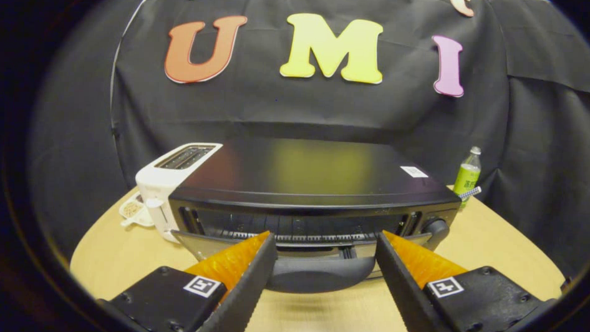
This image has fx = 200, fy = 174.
farthest of the control knob at (436, 225) and the green bottle at (467, 176): The green bottle
shallower of the black toaster oven at (311, 172) and the white slot toaster at (171, 178): The black toaster oven
which farther the spot at pixel (194, 45) or the spot at pixel (259, 188): The spot at pixel (194, 45)
3D dist the green bottle at (467, 176) to the black toaster oven at (311, 172): 43.2 centimetres
farther from lens, the spot at pixel (292, 195) or the spot at pixel (367, 46): The spot at pixel (367, 46)
camera depth of the spot at pixel (502, 176): 59.5 centimetres
camera proximity the spot at pixel (214, 231) vs the spot at pixel (444, 97): The spot at pixel (214, 231)
